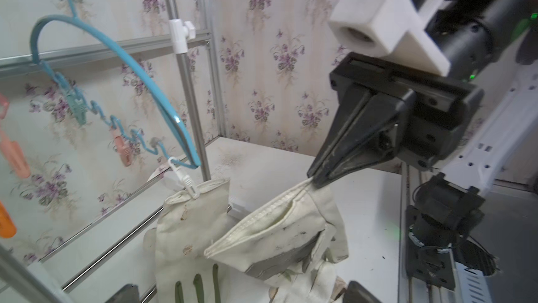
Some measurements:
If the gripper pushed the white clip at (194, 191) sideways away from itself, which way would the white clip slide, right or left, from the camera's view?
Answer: left
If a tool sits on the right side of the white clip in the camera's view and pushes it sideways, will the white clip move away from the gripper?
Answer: yes
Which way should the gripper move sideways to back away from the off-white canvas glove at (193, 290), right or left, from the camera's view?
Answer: right
